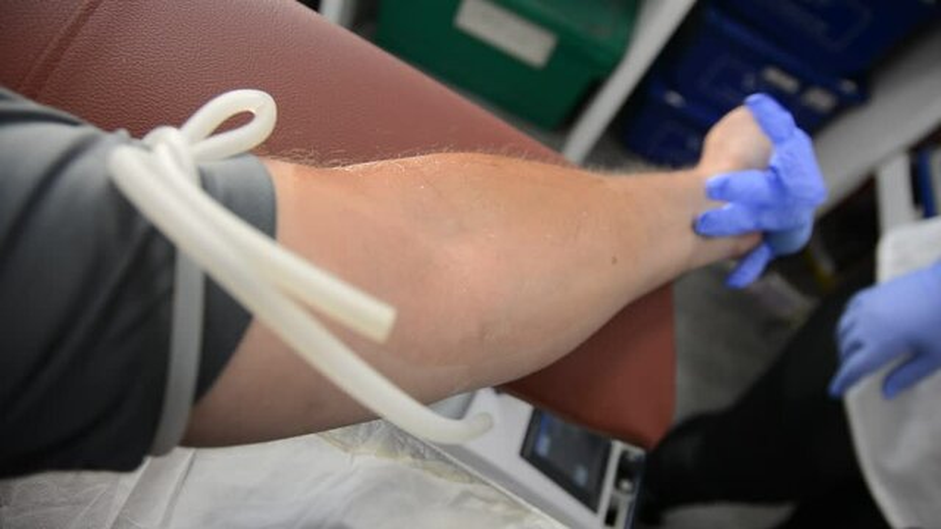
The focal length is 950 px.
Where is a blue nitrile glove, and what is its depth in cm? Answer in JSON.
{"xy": [768, 194], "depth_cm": 77.9}
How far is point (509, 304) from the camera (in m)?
0.56
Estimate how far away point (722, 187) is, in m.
0.77
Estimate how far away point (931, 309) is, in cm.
79.8
